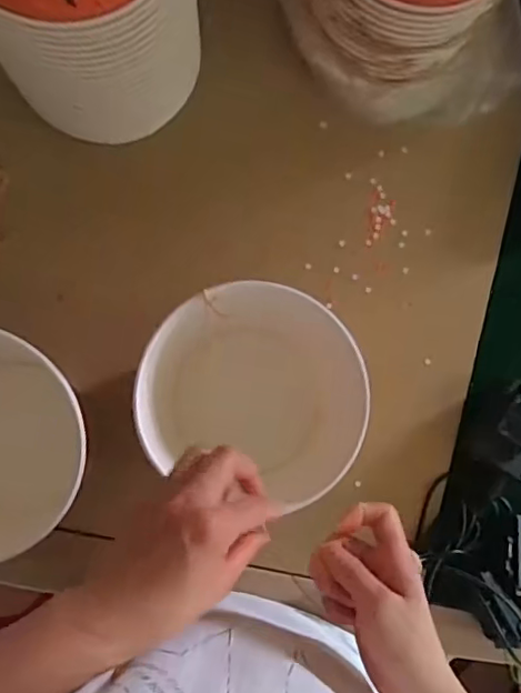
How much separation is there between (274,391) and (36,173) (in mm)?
276

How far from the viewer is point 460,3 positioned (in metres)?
0.491

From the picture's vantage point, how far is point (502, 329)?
1.904 ft

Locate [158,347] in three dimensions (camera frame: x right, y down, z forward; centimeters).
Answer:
(-7.0, 0.3, 44.2)

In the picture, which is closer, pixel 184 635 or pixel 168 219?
pixel 184 635

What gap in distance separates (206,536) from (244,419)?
0.197 meters

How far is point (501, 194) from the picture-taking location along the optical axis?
0.602m

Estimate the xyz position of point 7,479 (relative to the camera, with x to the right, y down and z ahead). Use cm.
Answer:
(-21.7, 11.6, 53.6)

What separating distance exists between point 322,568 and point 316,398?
17.6cm

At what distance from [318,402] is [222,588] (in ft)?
0.710

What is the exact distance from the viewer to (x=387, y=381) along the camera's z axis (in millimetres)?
580

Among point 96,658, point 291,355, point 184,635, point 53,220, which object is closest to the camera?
point 96,658

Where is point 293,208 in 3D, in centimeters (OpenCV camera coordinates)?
(3.2, -12.4, 59.8)

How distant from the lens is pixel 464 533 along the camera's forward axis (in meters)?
0.552

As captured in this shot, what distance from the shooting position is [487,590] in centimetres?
53.7

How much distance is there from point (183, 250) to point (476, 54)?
305mm

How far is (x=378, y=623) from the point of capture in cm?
34.2

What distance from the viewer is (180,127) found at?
600 millimetres

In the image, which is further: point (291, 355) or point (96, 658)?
point (291, 355)

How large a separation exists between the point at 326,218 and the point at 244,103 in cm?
12.7

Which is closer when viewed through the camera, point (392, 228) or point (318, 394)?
point (318, 394)

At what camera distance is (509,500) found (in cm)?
56.9

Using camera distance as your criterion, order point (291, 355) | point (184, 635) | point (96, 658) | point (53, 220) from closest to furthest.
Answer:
point (96, 658), point (184, 635), point (291, 355), point (53, 220)
